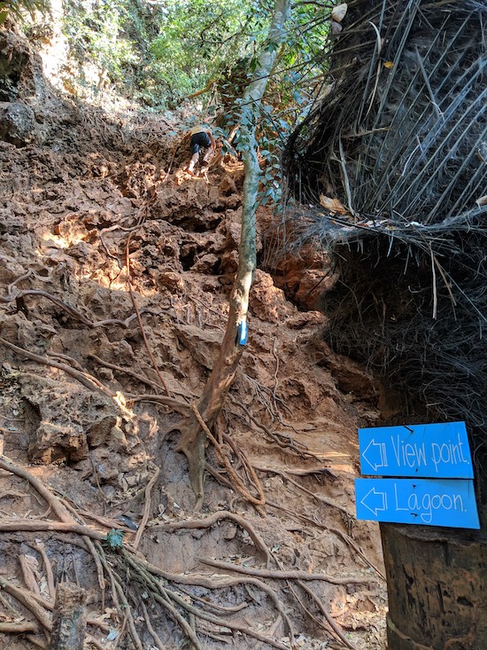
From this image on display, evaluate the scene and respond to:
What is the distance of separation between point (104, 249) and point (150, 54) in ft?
19.8

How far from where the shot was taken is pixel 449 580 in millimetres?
1537

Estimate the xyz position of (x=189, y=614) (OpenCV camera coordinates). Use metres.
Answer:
(-0.38, 2.02, 3.37)

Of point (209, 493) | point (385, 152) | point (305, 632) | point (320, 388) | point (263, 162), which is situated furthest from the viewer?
point (263, 162)

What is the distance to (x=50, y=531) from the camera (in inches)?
136

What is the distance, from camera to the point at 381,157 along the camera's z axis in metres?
1.77

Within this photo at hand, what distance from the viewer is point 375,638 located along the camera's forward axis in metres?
3.82

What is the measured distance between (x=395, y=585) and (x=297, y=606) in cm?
255

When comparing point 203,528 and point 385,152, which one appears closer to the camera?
point 385,152

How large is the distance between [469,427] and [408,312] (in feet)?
1.47

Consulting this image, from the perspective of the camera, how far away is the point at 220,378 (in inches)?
199

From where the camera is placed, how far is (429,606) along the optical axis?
1572 millimetres

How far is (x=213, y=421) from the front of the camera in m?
5.13

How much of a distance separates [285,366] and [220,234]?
2493 millimetres

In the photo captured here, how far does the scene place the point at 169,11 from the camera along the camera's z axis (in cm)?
1011

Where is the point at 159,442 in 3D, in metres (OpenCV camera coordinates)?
(-0.89, 1.26, 5.14)

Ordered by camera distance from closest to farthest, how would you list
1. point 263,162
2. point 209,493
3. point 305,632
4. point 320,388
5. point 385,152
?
1. point 385,152
2. point 305,632
3. point 209,493
4. point 320,388
5. point 263,162

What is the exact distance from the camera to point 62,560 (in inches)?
133

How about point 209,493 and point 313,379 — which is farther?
point 313,379

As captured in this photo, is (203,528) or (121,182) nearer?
(203,528)

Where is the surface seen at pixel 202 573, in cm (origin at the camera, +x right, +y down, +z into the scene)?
(-34, 205, 398)

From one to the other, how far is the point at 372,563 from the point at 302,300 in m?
4.14

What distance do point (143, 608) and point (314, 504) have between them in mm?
2382
